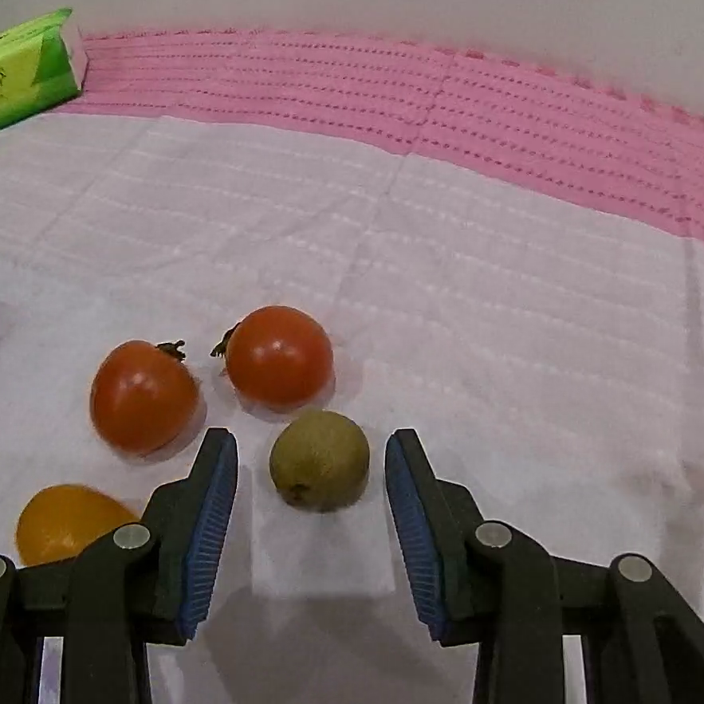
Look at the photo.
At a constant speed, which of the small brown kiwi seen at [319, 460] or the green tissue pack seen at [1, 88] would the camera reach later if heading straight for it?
the green tissue pack
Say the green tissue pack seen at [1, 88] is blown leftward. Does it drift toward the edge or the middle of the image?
the edge
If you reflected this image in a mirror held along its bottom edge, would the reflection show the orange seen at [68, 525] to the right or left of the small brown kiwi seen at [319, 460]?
left
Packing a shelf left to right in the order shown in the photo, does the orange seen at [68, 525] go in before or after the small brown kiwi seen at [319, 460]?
before
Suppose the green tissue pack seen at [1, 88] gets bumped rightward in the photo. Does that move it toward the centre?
yes
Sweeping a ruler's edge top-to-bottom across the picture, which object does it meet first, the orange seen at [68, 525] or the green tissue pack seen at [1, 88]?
the green tissue pack
